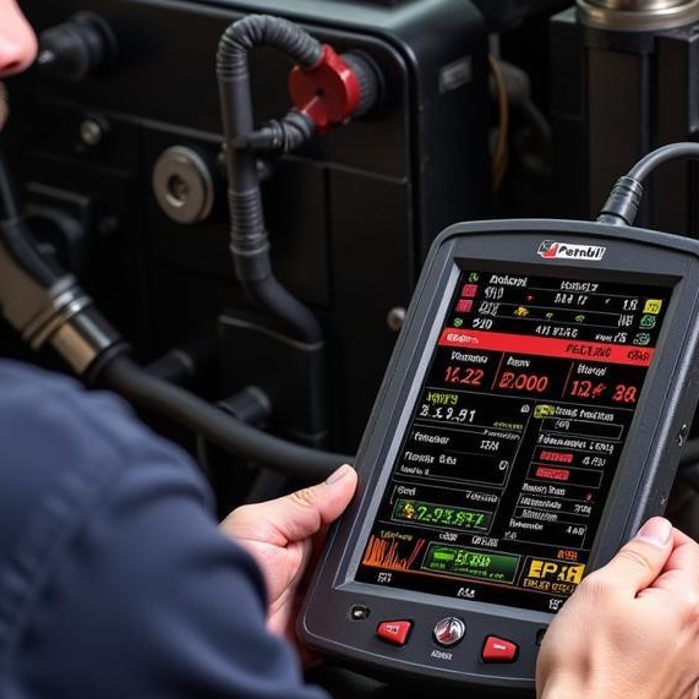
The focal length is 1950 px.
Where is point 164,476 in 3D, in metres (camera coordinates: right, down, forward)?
(-0.07, 0.05, 0.76)

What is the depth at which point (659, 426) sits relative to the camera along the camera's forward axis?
3.64 ft

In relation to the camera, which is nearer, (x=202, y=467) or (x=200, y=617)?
(x=200, y=617)

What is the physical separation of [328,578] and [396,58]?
1.51ft

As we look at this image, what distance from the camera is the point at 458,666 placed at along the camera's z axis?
1104 millimetres

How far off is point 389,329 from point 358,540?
15.9 inches

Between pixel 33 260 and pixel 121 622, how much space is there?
37.8 inches

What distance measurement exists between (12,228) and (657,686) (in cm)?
81

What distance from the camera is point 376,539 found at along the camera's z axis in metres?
1.18

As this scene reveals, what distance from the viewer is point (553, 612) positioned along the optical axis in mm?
1108

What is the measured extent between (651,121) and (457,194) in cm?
17

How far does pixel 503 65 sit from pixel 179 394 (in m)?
0.39

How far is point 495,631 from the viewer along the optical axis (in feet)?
3.65

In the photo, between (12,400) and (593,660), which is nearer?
(12,400)

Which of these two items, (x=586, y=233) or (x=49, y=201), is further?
(x=49, y=201)

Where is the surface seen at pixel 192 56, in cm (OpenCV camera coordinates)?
(-13, -24, 158)

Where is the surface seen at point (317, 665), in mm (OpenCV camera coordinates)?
(-19, 190, 1184)

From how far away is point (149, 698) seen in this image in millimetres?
733

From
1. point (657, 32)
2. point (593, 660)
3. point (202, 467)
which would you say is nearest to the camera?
point (593, 660)

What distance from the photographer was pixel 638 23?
56.4 inches

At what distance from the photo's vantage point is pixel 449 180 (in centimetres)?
152

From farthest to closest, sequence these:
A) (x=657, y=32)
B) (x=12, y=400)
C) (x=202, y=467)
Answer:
(x=202, y=467)
(x=657, y=32)
(x=12, y=400)

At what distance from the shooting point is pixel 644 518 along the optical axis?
1099 mm
